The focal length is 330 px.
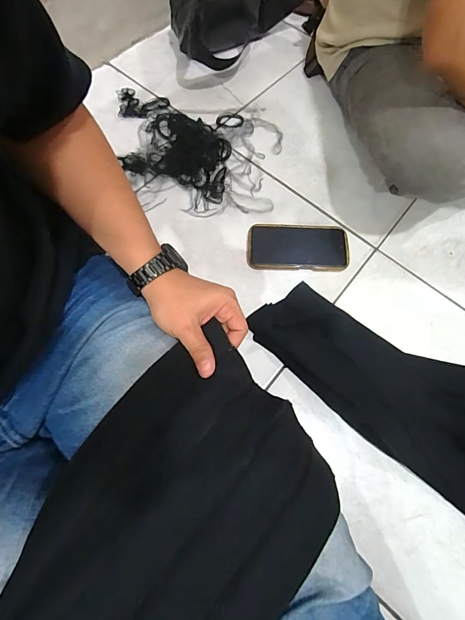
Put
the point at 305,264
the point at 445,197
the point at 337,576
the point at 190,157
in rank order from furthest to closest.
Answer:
the point at 190,157
the point at 305,264
the point at 445,197
the point at 337,576

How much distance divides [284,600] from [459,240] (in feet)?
1.85

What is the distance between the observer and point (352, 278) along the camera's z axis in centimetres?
53.6

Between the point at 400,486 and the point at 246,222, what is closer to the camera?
the point at 400,486

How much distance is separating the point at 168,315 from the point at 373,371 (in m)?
0.31

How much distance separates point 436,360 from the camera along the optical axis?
0.48 meters

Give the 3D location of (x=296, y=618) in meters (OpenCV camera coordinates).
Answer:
(0.051, 0.230, 0.282)

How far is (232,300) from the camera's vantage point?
1.158 feet

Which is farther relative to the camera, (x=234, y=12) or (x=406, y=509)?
(x=234, y=12)

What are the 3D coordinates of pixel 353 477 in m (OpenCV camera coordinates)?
(0.162, 0.214, 0.454)

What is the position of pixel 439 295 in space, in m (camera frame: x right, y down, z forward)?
(0.342, -0.026, 0.519)

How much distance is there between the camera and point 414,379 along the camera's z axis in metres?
0.47

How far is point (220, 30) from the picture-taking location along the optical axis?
2.078 ft

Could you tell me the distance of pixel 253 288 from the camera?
1.750 ft

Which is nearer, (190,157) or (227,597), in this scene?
(227,597)

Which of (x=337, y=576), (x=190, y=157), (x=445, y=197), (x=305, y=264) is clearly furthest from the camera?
(x=190, y=157)

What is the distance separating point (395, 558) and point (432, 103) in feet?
1.84

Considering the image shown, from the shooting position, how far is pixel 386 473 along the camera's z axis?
0.45 m

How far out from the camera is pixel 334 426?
47.3 cm

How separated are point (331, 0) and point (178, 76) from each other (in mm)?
340

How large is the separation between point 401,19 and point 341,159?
23.1cm

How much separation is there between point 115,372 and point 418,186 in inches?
16.35

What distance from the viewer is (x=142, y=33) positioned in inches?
27.48
